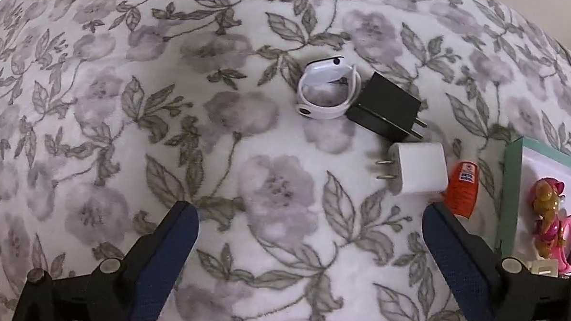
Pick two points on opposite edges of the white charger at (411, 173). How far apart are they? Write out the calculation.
Physical size ≈ 4.1 cm
Edges: (411, 142), (412, 194)
Apparent size = √((412 - 411)² + (194 - 142)²) = 52 px
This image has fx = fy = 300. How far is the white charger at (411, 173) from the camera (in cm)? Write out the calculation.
Depth = focal length × physical size / apparent size = 300 × 4.1 / 52 = 23.7 cm
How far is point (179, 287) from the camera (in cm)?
18.6
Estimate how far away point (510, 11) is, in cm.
36.3
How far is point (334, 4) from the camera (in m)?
0.317
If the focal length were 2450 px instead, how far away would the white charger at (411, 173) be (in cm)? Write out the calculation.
Depth = focal length × physical size / apparent size = 2450 × 4.1 / 52 = 193.2 cm
